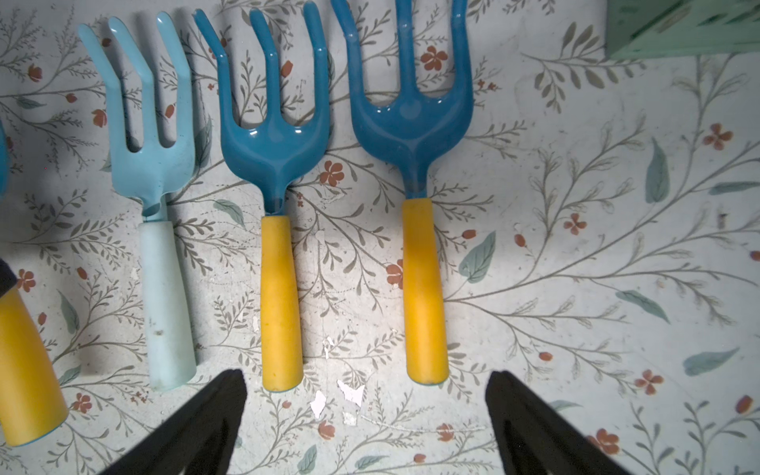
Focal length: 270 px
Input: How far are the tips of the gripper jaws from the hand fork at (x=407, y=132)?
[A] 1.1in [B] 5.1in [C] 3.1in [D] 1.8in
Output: [B]
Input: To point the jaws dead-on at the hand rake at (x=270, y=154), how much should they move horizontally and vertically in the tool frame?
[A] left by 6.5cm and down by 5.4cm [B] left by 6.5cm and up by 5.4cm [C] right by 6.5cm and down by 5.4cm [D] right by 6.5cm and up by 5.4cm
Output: [B]
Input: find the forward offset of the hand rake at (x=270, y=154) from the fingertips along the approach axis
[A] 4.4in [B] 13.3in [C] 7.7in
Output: [A]
